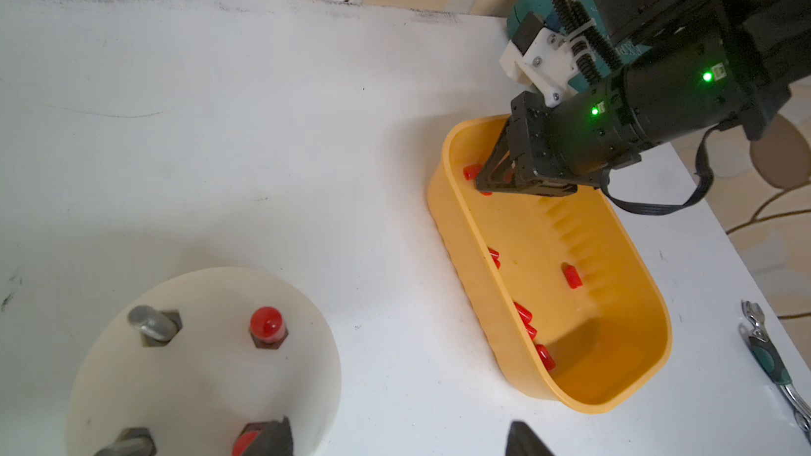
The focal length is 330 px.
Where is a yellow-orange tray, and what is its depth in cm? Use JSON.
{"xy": [593, 366], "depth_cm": 31.3}
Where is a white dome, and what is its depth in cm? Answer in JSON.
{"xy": [198, 366], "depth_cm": 12.8}
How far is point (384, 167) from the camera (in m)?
0.331
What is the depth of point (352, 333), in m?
0.263
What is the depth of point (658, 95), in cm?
21.4
